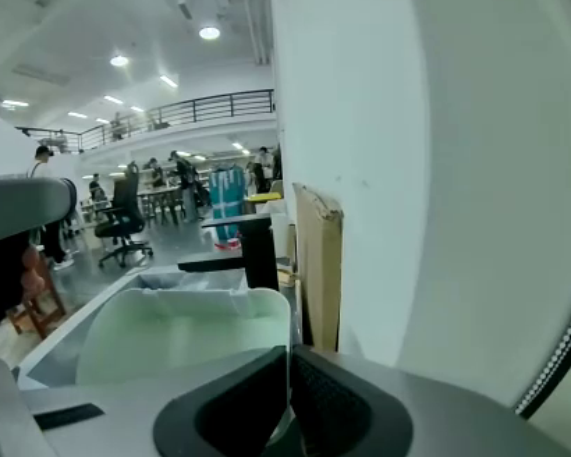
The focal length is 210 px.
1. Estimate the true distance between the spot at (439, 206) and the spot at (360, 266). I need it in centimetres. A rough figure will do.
approximately 7cm
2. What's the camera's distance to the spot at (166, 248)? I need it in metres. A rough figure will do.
approximately 2.61m
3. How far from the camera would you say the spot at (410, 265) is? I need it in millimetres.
approximately 66mm
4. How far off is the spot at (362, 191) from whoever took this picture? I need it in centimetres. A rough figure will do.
approximately 11cm
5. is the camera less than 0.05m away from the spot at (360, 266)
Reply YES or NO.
NO
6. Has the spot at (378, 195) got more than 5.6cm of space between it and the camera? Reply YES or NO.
YES
